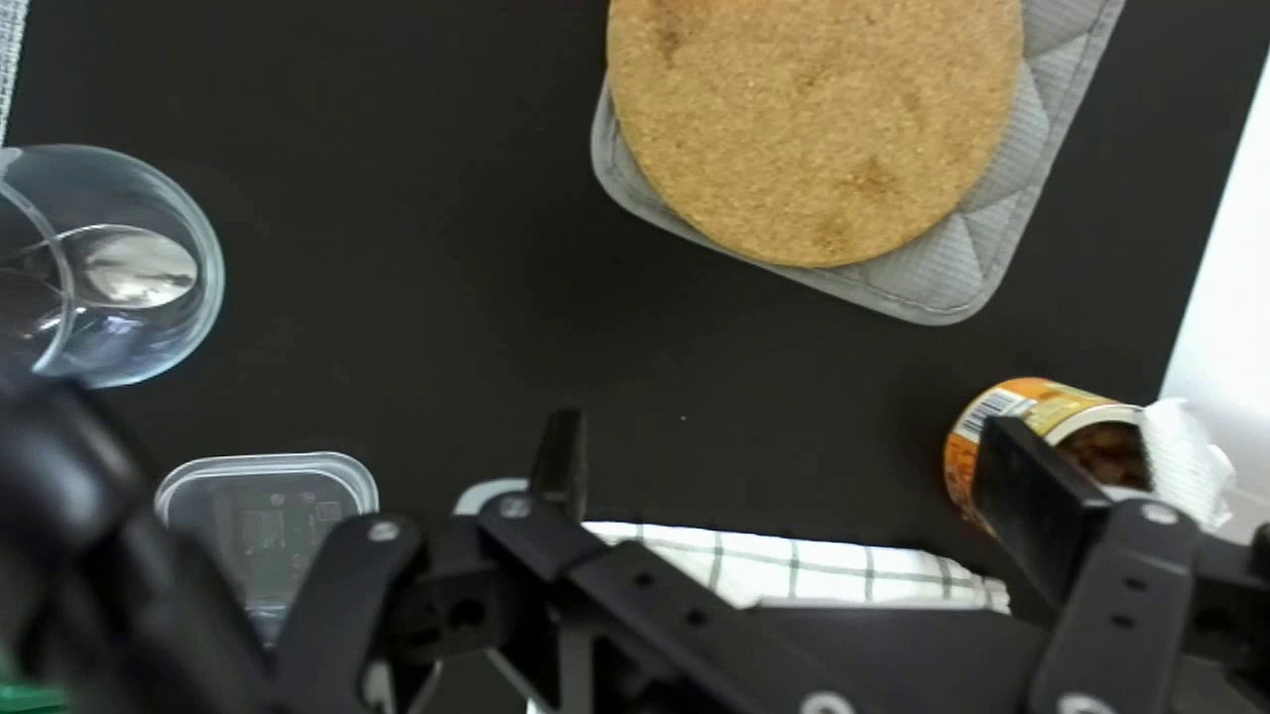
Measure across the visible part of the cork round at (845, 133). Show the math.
Real size: about 16.7 cm
Edges: (622, 133), (1002, 133)
Size in the image = 1002 - 622 = 380 px
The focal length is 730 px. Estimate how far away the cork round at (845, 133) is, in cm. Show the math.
Distance from the camera = focal length * real size / size in the image = 730 * 16.7 / 380 = 32.1 cm
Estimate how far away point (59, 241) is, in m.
0.278
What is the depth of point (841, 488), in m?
0.361
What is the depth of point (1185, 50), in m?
0.340
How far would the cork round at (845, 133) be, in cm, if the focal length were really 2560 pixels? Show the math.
Distance from the camera = focal length * real size / size in the image = 2560 * 16.7 / 380 = 112.5 cm
